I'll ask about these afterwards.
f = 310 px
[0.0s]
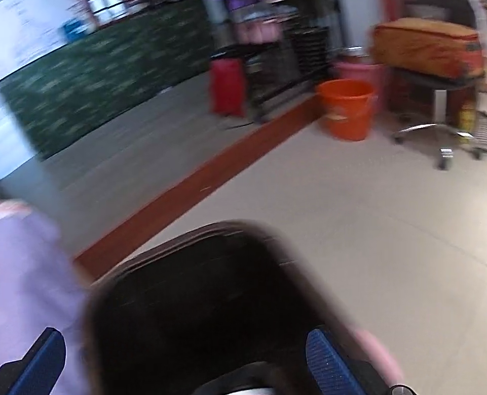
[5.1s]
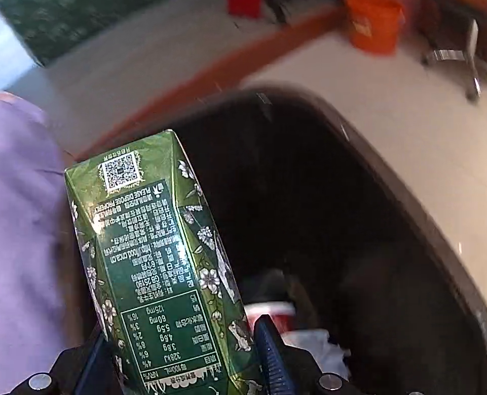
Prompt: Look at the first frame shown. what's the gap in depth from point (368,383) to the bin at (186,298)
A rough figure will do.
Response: Around 27 cm.

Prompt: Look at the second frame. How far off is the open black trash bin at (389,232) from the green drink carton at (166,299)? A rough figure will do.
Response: Around 14 cm.

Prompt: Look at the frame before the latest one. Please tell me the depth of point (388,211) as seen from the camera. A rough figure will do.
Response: Around 111 cm.

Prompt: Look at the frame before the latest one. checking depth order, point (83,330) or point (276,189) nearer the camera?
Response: Point (83,330).

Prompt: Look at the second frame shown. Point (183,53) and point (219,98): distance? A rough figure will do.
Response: Around 125 cm.

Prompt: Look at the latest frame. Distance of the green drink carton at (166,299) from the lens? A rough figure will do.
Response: Around 9 cm.

